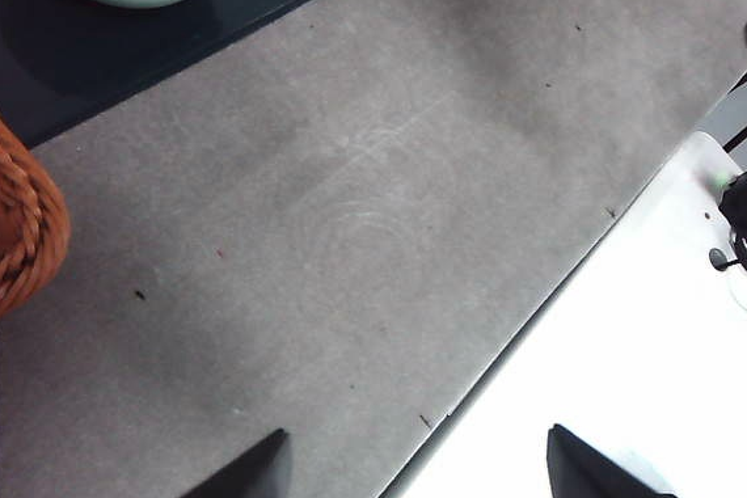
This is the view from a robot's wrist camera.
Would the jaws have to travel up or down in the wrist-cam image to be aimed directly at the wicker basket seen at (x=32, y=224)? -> Up.
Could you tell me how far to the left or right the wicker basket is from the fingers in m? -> Left: 0.142 metres.
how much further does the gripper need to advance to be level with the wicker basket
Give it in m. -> 0.107 metres.
